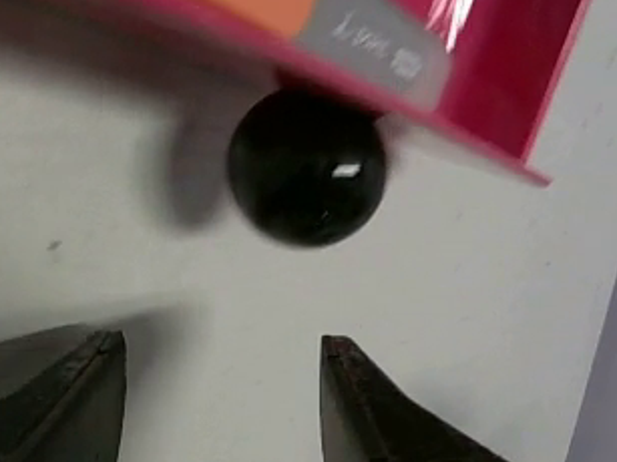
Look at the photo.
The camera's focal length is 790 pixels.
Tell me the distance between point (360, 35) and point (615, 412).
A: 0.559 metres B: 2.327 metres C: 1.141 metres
A: 0.559 metres

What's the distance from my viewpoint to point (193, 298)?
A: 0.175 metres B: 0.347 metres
A: 0.175 metres

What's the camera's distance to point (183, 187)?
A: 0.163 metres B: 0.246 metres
A: 0.163 metres

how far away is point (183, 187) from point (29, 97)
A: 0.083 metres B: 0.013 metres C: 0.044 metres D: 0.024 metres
C: 0.044 metres

